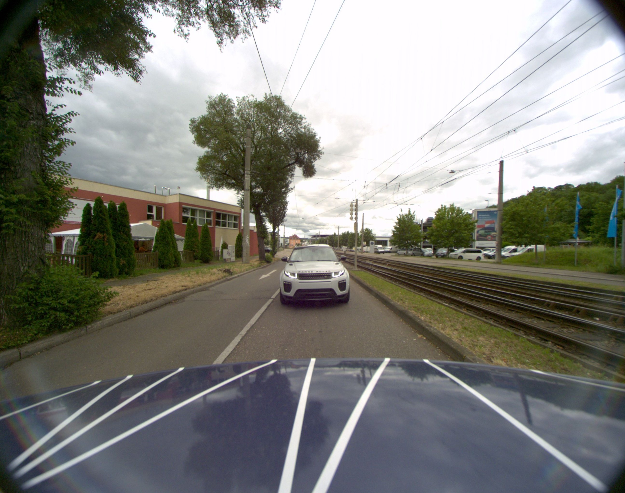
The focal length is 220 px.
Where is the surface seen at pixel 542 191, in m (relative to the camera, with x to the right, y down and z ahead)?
(22.30, -5.55, 21.38)

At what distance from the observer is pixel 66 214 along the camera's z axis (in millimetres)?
4107

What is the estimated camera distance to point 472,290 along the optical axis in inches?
346

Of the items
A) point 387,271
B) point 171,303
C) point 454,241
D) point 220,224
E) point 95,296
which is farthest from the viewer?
point 454,241

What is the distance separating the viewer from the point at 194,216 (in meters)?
25.0

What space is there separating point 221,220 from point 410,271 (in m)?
22.8

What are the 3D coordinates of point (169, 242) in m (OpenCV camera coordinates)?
(-8.86, -0.43, 13.48)

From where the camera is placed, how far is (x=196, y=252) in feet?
55.1

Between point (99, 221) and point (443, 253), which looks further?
point (443, 253)

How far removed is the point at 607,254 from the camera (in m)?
20.7

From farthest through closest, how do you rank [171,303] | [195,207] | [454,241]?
1. [454,241]
2. [195,207]
3. [171,303]

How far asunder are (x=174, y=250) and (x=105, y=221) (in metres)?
4.71

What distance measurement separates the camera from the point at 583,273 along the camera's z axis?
1642 centimetres

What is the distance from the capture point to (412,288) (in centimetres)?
899

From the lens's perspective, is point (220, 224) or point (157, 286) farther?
point (220, 224)

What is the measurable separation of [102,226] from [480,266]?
95.9 feet

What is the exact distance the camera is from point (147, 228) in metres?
15.7

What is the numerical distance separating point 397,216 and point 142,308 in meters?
46.5

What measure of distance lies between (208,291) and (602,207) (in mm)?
47241

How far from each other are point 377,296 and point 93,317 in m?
6.70

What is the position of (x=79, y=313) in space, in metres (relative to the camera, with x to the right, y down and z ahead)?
(-4.33, 1.19, 4.06)

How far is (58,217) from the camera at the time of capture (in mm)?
3812

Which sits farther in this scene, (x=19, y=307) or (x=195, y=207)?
(x=195, y=207)
